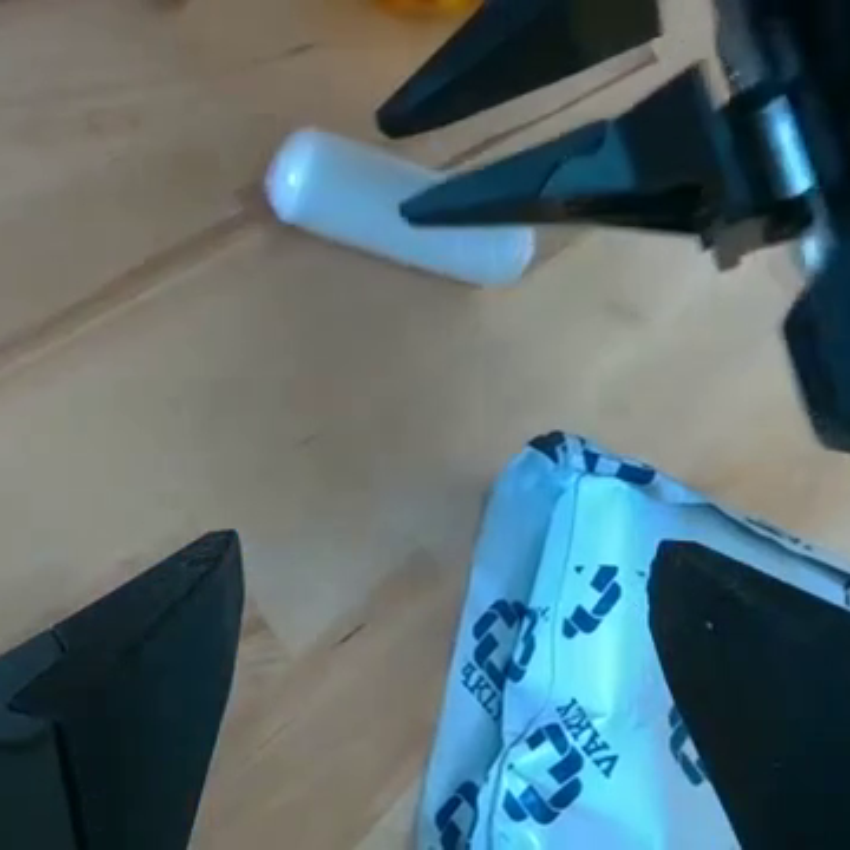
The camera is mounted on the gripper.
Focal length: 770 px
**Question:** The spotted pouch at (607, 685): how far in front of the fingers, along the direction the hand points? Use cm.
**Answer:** 6.1 cm

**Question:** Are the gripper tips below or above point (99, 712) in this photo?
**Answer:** Above

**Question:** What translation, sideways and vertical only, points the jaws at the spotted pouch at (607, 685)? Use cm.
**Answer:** Right: 4.7 cm and down: 6.9 cm

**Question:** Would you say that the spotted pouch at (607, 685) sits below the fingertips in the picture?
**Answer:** Yes

